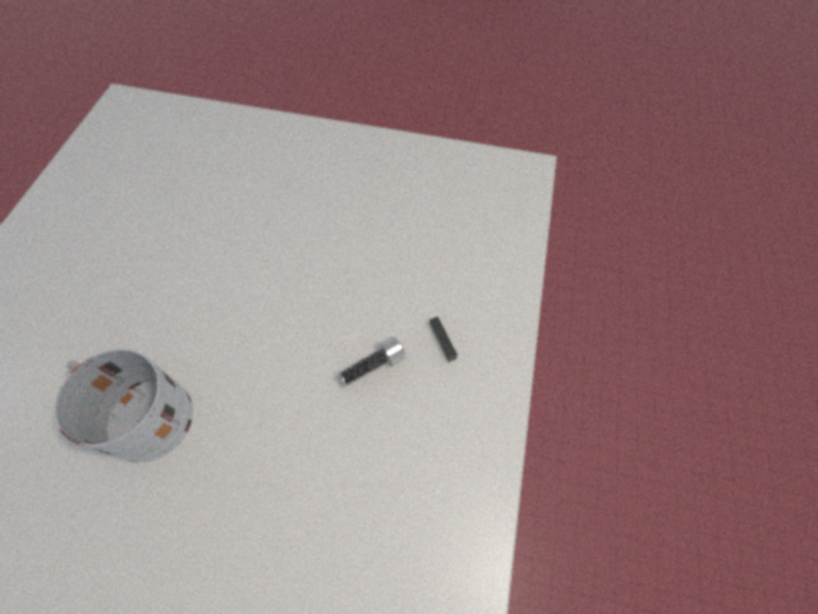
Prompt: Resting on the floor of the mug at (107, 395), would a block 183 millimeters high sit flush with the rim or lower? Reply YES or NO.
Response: NO

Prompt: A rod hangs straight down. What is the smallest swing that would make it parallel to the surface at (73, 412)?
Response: 1 degree

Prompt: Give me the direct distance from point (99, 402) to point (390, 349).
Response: 312 millimeters

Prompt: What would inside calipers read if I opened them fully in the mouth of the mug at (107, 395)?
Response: 91 millimeters

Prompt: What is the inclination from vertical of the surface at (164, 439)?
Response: 1 degree

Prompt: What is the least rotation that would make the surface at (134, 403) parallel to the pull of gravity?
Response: 90 degrees

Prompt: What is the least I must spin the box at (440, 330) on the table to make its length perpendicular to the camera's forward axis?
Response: 67 degrees

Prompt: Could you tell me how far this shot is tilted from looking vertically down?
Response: 28 degrees

